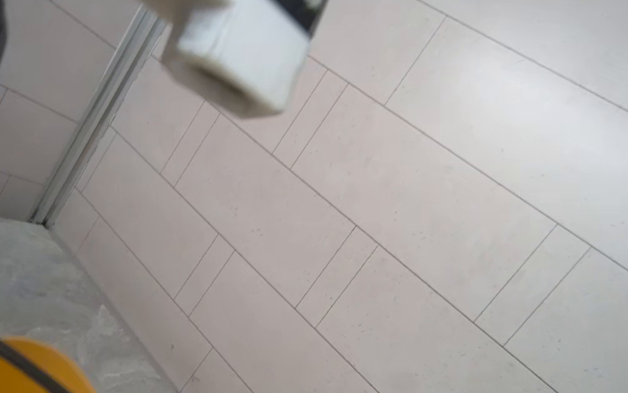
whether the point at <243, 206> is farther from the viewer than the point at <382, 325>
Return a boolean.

True

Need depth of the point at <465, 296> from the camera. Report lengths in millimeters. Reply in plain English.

Roughly 485 mm.

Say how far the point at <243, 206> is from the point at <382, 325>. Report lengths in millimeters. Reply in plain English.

Roughly 252 mm.

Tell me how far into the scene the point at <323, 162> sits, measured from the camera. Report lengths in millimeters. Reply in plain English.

Roughly 580 mm from the viewpoint.

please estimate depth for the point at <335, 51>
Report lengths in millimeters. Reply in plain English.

608 mm from the camera.

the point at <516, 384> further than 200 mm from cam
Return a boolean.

True

